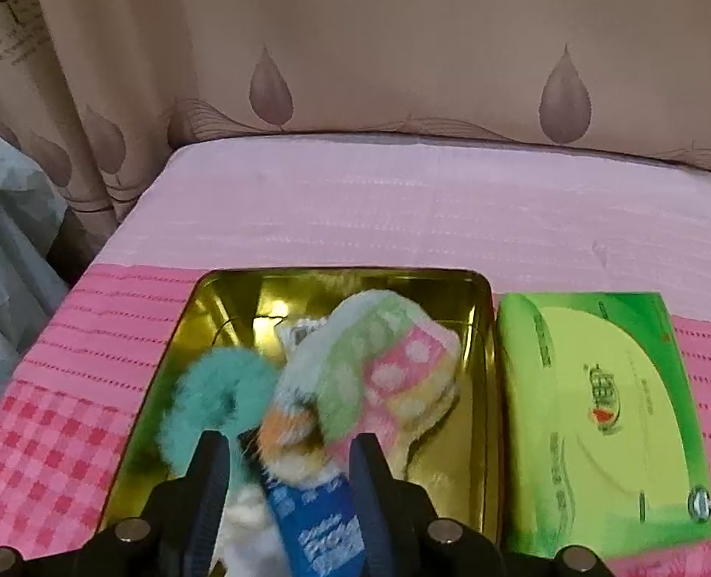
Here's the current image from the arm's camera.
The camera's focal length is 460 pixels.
Input: Compute the depth of the gold metal tray at 338,276 in camera coordinates. [centimeters] Answer in a sentence.
Output: The z-distance from the camera to the gold metal tray at 338,276 is 26.5 centimetres.
Input: Compute the depth of the green tissue pack at 597,419 in camera coordinates. [centimeters] Answer in a sentence.
Output: The z-distance from the camera to the green tissue pack at 597,419 is 16.4 centimetres.
Input: Compute the depth of the blue packet at 320,537 in camera coordinates. [centimeters] Answer in a sentence.
Output: The z-distance from the camera to the blue packet at 320,537 is 15.1 centimetres.
Input: Compute the depth of the surface at 596,488 in camera coordinates. [centimeters] Answer in a sentence.
Output: The z-distance from the camera to the surface at 596,488 is 14.5 centimetres.
Input: Compute the depth of the surface at 228,386 in camera coordinates. [centimeters] Answer in a sentence.
Output: The z-distance from the camera to the surface at 228,386 is 24.0 centimetres.
Input: Compute the depth of the teal fluffy scrunchie at 214,397 in camera coordinates. [centimeters] Answer in a sentence.
Output: The z-distance from the camera to the teal fluffy scrunchie at 214,397 is 23.5 centimetres.
